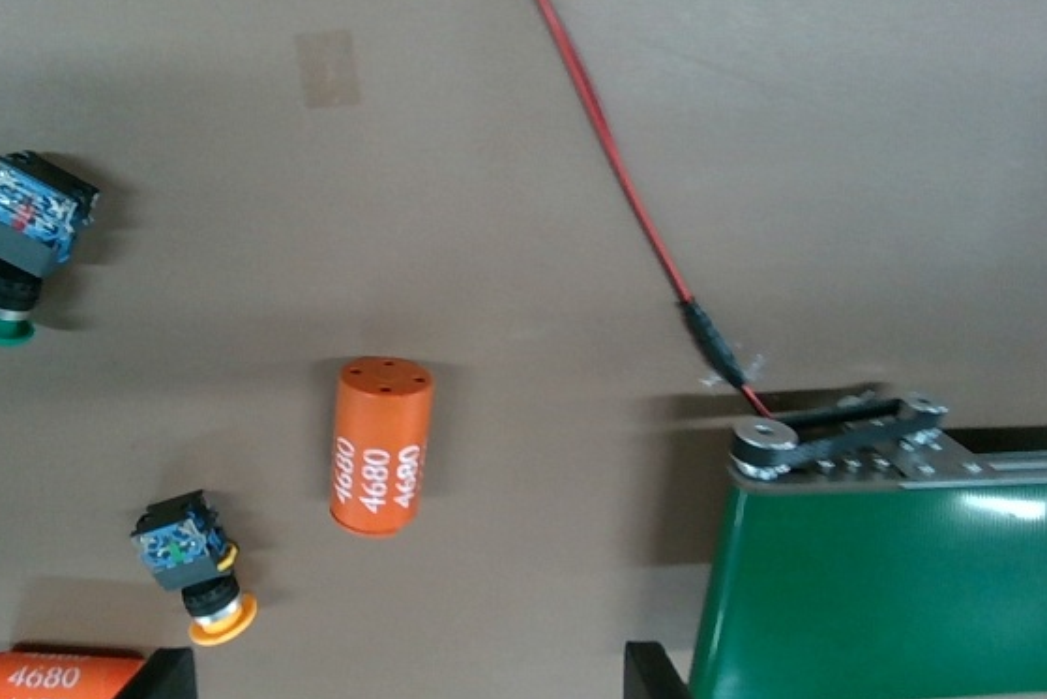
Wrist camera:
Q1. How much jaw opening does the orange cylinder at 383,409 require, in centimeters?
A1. Around 4.3 cm across.

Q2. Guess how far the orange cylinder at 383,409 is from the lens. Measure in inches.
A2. About 13.1 in.

